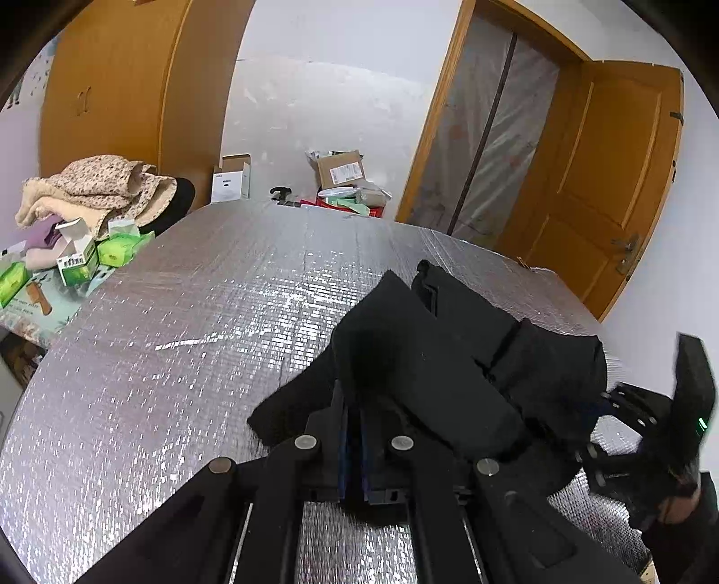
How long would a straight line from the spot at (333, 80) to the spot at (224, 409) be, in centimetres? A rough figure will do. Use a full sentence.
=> Measured point to point, the spot at (333, 80) and the spot at (224, 409) are 134 cm apart.
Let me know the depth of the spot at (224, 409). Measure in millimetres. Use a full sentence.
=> The distance from the camera to the spot at (224, 409) is 179 mm.
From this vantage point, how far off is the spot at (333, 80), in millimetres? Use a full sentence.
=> From the viewpoint of this photo, the spot at (333, 80) is 903 mm away.
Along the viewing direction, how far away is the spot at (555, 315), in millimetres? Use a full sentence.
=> The camera sees the spot at (555, 315) at a depth of 442 mm.
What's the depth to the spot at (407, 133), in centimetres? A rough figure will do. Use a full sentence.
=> From the lens, the spot at (407, 133) is about 108 cm away.
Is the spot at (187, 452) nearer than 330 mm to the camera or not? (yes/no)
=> yes
